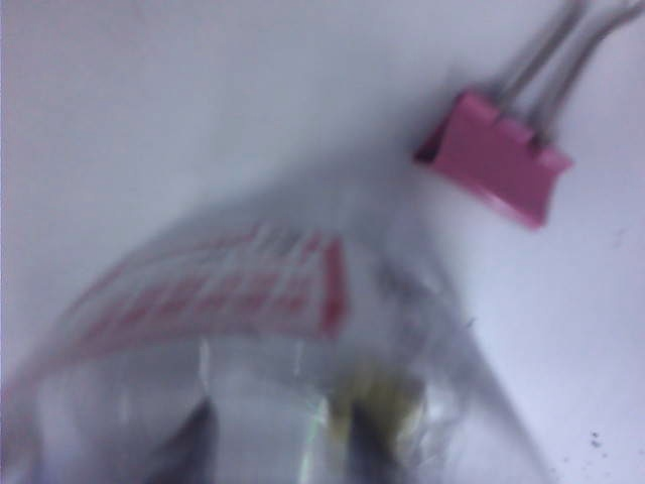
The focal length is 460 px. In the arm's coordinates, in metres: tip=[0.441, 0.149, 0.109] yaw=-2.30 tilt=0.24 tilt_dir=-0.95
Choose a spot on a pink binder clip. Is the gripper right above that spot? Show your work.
Pink binder clip: at (502, 158)
Spot straight below the gripper: (289, 372)
Error right in the image: about 0.041 m
Error up in the image: about 0.053 m
Image right, in the arm's axes = (cos(yaw), sin(yaw)) = (cos(-2.30), sin(-2.30)) = (-0.666, -0.746)
Image up, in the arm's axes = (-sin(yaw), cos(yaw)) = (0.746, -0.666)
Move = error right * image right + error up * image up = 0.041 * (-0.666, -0.746) + 0.053 * (0.746, -0.666) = (0.012, -0.066) m
Goal = tip + move = (0.441, 0.149) + (0.012, -0.066) = (0.453, 0.083) m
Length of the move = sqrt(0.012^2 + (-0.066)^2) = 0.067 m
Lined up (within 0.02 m)? 0.067 >= 0.02, so no
